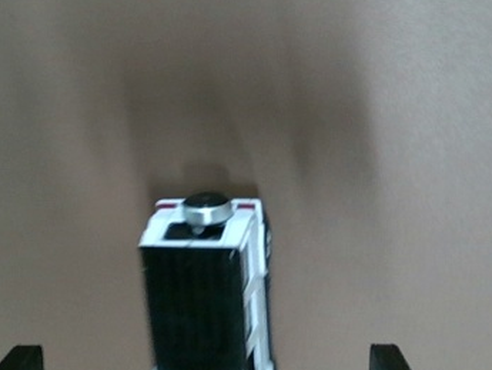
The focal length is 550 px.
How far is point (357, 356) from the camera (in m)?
0.27
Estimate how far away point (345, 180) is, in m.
0.25
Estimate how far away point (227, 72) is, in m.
0.25
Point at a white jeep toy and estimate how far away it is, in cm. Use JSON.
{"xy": [204, 243], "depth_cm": 22.4}
